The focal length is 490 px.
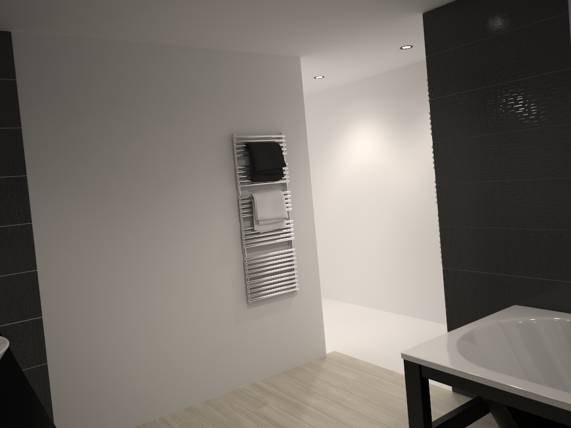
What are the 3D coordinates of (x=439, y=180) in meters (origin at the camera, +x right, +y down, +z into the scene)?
(1.01, -0.11, 3.24)

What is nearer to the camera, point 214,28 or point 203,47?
point 214,28

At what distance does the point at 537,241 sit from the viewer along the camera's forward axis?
2757 mm

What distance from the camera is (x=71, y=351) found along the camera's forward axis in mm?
3019

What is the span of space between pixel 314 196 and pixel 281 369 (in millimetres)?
2683

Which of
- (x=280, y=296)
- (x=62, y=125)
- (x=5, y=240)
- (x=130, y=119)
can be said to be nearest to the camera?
(x=5, y=240)

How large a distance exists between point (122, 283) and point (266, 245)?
1.14 meters

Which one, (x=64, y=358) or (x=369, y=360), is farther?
(x=369, y=360)

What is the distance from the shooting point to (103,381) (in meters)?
3.13

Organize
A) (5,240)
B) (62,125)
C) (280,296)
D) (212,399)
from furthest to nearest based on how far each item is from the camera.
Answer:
(280,296) → (212,399) → (62,125) → (5,240)

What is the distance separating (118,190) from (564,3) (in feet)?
9.09

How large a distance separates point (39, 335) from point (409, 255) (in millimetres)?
3460

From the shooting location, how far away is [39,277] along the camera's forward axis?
2924 millimetres

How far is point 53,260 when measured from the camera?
2973 millimetres

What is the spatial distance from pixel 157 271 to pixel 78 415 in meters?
0.98

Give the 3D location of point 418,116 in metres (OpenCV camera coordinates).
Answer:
(1.29, -0.79, 4.79)

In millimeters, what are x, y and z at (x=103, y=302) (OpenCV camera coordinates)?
(-1155, 664, 3137)

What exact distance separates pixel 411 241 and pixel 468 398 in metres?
1.99

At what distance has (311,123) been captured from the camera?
6.09 metres

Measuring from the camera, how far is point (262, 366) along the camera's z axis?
12.5ft

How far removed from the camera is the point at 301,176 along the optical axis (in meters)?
4.09

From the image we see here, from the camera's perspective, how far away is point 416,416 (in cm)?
227

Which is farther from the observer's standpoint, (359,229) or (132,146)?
(359,229)
